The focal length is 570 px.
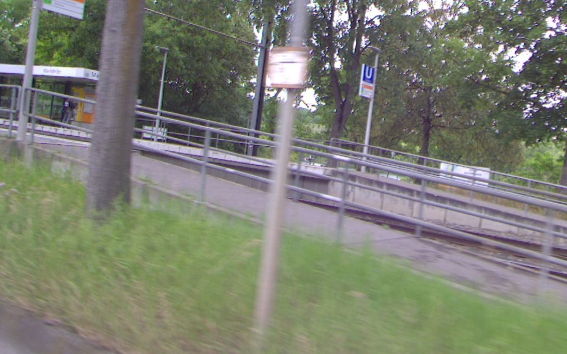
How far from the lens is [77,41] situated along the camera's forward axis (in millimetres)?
36219

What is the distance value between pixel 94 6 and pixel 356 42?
1428cm

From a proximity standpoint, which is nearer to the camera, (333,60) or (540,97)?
(540,97)

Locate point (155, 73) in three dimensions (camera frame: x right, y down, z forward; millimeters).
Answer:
(-6604, -5284, 31270)

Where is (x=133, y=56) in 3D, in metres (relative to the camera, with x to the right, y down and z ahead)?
(-1.35, -1.07, 5.47)

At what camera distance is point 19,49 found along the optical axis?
55109 mm

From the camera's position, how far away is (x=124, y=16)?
5.39 metres

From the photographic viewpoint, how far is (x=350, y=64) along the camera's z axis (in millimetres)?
22511

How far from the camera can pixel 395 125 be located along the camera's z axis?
29813mm

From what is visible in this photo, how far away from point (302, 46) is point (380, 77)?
19.9m

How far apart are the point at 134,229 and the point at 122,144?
0.77 m

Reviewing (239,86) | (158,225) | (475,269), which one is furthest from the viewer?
(239,86)

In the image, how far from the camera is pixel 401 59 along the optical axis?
78.9ft

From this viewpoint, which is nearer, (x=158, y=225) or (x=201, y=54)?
(x=158, y=225)

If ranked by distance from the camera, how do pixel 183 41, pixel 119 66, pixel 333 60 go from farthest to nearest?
pixel 183 41 → pixel 333 60 → pixel 119 66

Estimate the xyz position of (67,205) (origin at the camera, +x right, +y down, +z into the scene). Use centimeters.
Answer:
(-218, 27, 626)

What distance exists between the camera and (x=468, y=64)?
2065 cm

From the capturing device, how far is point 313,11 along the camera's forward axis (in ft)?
8.64

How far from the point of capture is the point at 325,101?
2660cm

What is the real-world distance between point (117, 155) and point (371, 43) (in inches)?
689

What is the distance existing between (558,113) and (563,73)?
183 centimetres

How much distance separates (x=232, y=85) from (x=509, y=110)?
80.6ft

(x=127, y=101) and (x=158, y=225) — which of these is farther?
(x=127, y=101)
